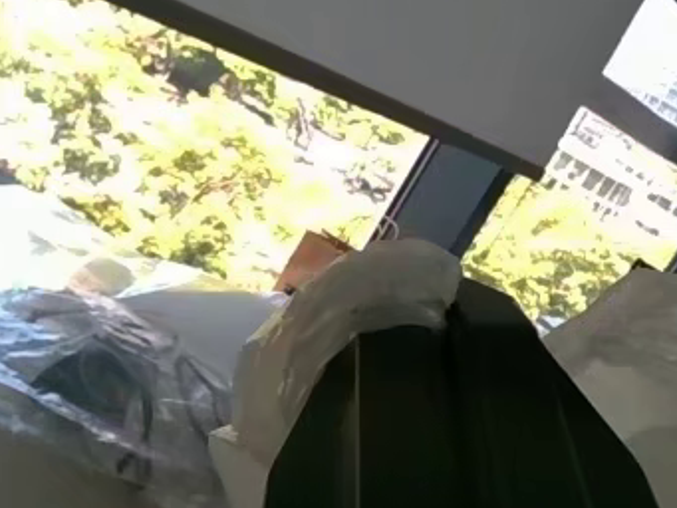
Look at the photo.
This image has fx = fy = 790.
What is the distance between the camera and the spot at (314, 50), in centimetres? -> 94.1 centimetres.
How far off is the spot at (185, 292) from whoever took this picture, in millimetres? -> Roughly 773 millimetres.
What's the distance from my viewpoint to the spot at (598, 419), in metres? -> Depth: 0.069 metres.
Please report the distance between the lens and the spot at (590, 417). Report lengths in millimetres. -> I'd say 69 millimetres.
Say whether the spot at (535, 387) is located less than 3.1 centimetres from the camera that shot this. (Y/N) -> N
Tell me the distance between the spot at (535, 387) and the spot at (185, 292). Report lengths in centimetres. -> 72.2 centimetres
